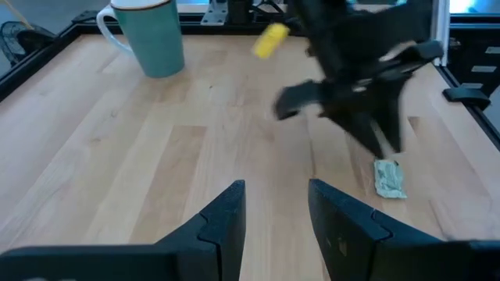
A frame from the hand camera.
Compared with the fingertips, the teal mug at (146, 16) sits off to the side by 16 centimeters to the left.
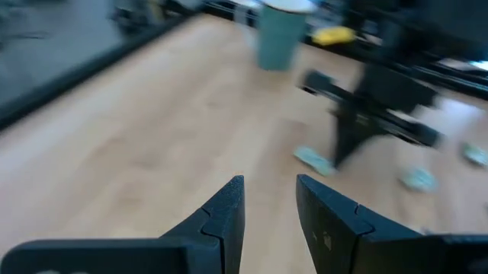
Compared with the fingertips, the teal mug sits off to the side by 5 centimeters to the right.
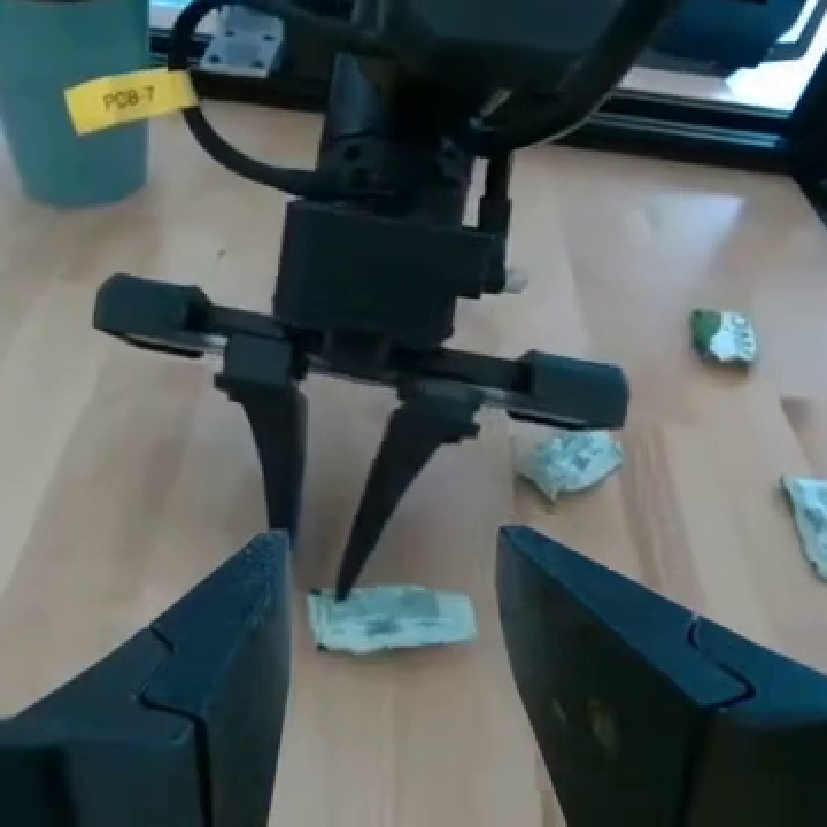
Compared with the fingertips, the teal mug sits off to the side by 14 centimeters to the left.
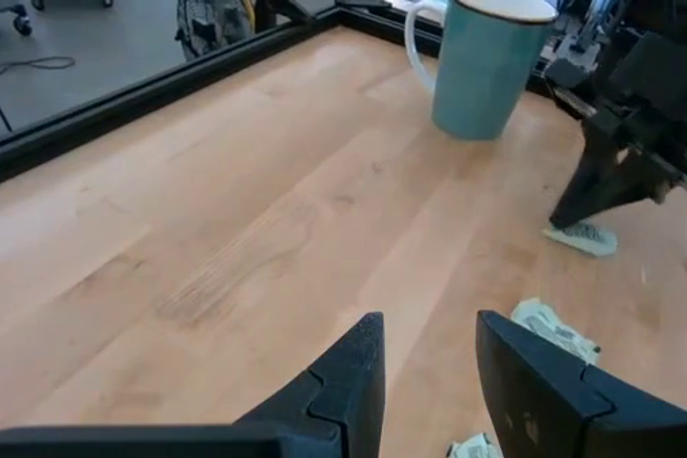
Compared with the fingertips, the teal mug sits off to the side by 8 centimeters to the right.
